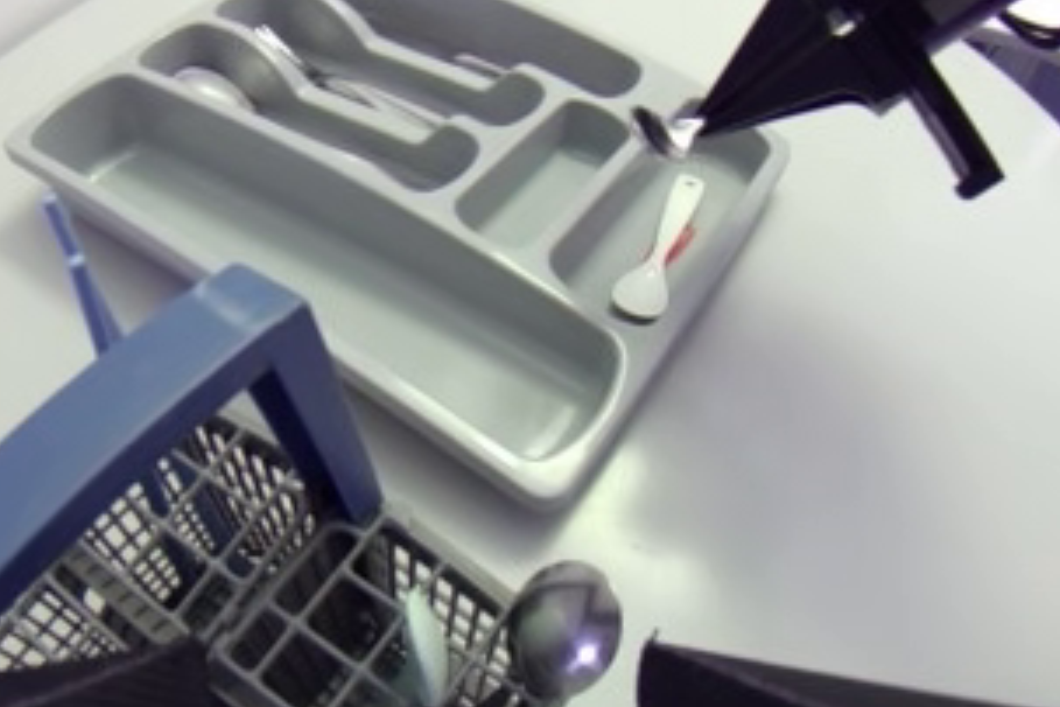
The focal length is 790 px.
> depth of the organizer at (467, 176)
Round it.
36 cm or so.
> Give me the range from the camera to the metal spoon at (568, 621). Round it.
Close to 16 cm.
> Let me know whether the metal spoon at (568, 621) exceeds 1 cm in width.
yes
